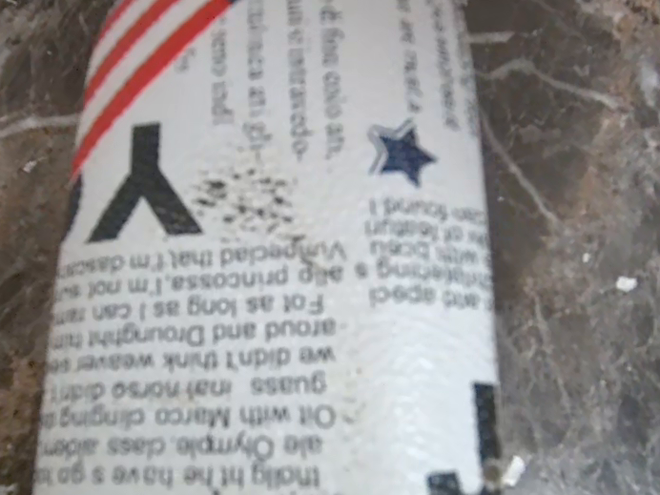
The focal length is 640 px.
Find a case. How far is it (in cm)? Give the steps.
Position in the image: (272, 363)
Edges: (42, 398), (495, 398)
Size in pixels = 495 − 42 = 453 px
True size ≈ 5.7 cm
Depth = focal length × true size ÷ size in pixels = 640 × 5.7 ÷ 453 = 8.1 cm
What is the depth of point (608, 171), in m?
0.17
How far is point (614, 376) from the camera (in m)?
0.15
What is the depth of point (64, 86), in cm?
17.0
